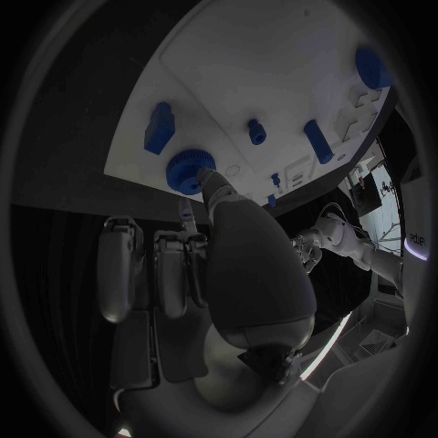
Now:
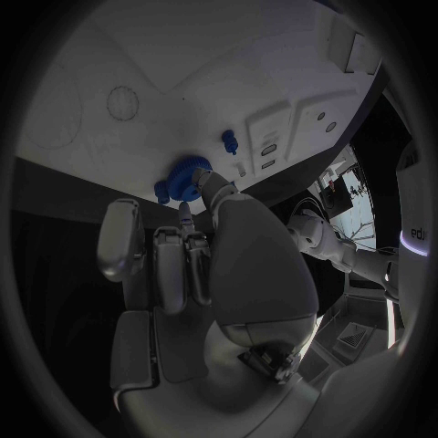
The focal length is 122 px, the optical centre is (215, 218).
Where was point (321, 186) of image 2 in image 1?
[351, 183]
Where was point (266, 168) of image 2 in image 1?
[296, 185]
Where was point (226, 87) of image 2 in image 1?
[278, 160]
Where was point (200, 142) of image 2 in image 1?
[260, 179]
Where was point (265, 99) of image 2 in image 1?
[296, 158]
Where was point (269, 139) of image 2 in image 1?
[298, 173]
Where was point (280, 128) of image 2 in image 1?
[304, 167]
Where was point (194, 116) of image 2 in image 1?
[261, 171]
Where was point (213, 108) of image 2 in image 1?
[270, 167]
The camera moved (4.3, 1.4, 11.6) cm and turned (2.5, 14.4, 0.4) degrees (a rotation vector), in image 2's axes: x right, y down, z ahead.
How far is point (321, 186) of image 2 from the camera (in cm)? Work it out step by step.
In image 1: (351, 183)
Lens distortion: too large to triangulate
Depth ≈ 114.7 cm
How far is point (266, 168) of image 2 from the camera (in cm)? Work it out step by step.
In image 1: (296, 185)
Lens distortion: too large to triangulate
Depth ≈ 19.8 cm
